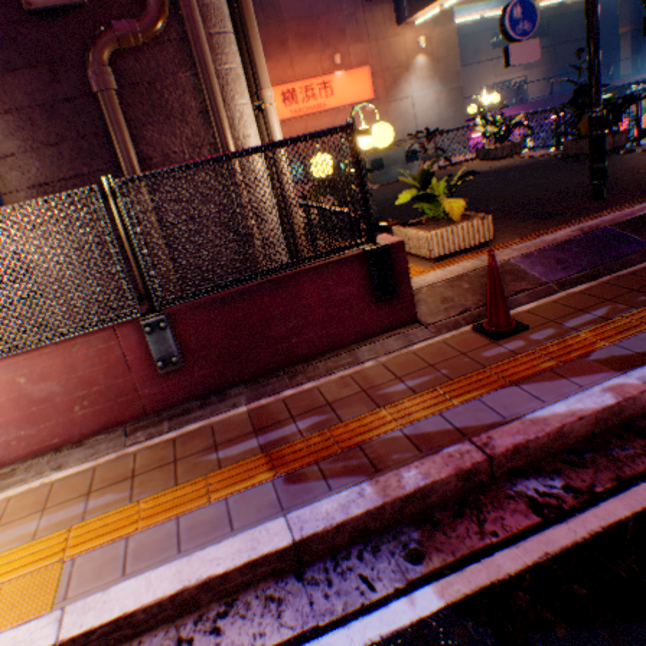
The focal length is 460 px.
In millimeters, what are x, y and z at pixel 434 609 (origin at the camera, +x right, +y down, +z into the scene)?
(574, 1483, 2579)

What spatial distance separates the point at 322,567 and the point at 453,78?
86.6 feet

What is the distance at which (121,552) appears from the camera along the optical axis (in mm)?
3056

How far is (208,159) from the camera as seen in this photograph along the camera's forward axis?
379 cm

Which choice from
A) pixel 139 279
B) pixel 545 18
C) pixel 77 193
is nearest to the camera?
pixel 77 193

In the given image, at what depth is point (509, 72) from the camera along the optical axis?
170 ft

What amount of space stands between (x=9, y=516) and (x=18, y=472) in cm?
59

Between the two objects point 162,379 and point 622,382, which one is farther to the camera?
point 162,379

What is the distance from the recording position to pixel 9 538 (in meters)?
3.39

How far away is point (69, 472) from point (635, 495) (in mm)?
4217

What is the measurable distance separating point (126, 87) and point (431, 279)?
13.9 feet

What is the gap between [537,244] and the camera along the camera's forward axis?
6225 mm

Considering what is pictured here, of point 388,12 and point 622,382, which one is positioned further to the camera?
point 388,12

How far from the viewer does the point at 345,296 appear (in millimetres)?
4849

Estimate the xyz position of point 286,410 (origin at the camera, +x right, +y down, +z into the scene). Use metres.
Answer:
(-0.34, 0.77, 4.22)

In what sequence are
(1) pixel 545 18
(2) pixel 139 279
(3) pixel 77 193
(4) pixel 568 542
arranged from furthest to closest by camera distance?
(1) pixel 545 18 > (2) pixel 139 279 > (3) pixel 77 193 > (4) pixel 568 542

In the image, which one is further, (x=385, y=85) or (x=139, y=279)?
(x=385, y=85)

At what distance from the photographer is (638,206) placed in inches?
268

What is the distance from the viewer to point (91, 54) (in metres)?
4.40

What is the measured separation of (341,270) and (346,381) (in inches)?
44.5

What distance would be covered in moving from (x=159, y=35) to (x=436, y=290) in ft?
14.1

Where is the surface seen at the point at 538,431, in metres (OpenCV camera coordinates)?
(1.47, 0.73, 3.33)

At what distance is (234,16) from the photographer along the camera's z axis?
5.82 meters
